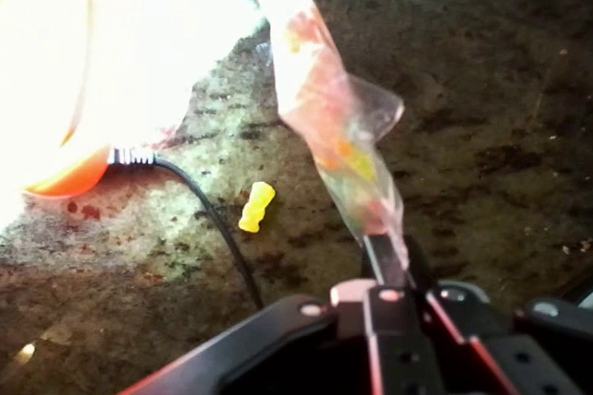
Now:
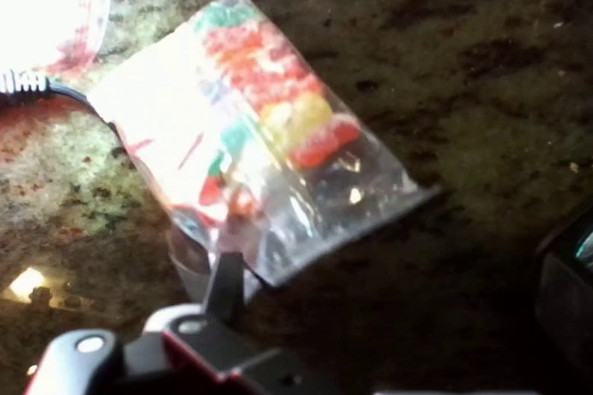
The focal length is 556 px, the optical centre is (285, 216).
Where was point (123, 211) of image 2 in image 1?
[198, 263]
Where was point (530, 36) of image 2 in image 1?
[531, 144]
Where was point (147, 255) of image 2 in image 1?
[213, 300]
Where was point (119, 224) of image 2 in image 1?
[193, 274]
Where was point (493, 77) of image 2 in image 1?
[501, 174]
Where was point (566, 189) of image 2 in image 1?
[559, 267]
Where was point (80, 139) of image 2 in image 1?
[171, 202]
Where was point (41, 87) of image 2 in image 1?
[149, 160]
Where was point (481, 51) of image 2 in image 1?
[492, 154]
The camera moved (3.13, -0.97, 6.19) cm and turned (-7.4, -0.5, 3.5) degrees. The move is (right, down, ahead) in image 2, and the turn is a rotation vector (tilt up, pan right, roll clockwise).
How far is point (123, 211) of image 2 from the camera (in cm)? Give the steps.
Match in image 1: (198, 263)
Lens distortion: small
With the camera's turn undone = (198, 263) rotated by (7.4, 0.5, -3.5) degrees = (204, 196)
Shift in x = 204 − 123 = 81 px
Pixels from centre = 204 − 285 = -81 px
Depth = (focal length × move right − pixels from centre × move ahead) / shift = (556 × 3.13 − (-81) × 6.19) / 81 = (1740.28 − (-501.39)) / 81 = 2241.67 / 81 = 27.7 cm
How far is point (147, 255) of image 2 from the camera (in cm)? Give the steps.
Match in image 1: (213, 300)
Lens distortion: small
With the camera's turn undone = (213, 300) rotated by (7.4, 0.5, -3.5) degrees = (222, 232)
Shift in x = 222 − 147 = 75 px
Pixels from centre = 222 − 285 = -63 px
Depth = (focal length × move right − pixels from centre × move ahead) / shift = (556 × 3.13 − (-63) × 6.19) / 75 = (1740.28 − (-389.97)) / 75 = 2130.25 / 75 = 28.4 cm
